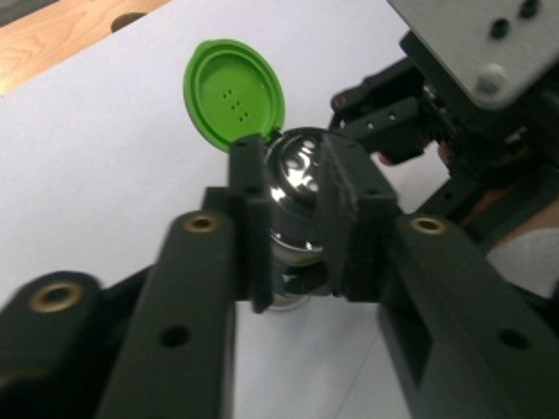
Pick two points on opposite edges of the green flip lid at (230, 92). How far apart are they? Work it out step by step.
Real span ≈ 3.7 cm
Opposite edges: (185, 106), (277, 78)
Span in pixels = √((277 - 185)² + (106 - 78)²) = 96 px
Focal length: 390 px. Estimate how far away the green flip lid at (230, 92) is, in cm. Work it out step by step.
Depth = focal length × real span / span in pixels = 390 × 3.7 / 96 = 15.0 cm
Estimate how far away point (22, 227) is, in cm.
21.9
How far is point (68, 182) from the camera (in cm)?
23.9
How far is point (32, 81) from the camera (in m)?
0.283
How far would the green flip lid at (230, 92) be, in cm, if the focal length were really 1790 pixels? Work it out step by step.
Depth = focal length × real span / span in pixels = 1790 × 3.7 / 96 = 69.0 cm
